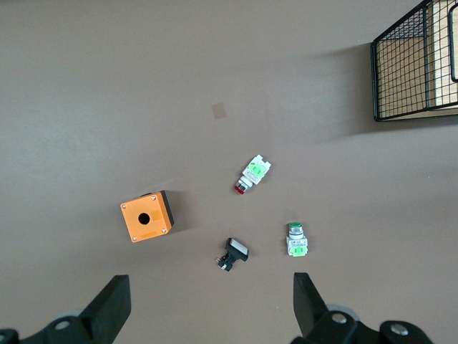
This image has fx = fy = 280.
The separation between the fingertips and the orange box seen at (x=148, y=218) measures 38 cm.
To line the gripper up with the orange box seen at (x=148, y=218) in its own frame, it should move 15 cm to the left and 5 cm down.
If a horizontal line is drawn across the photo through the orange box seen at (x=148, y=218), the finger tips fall below it.
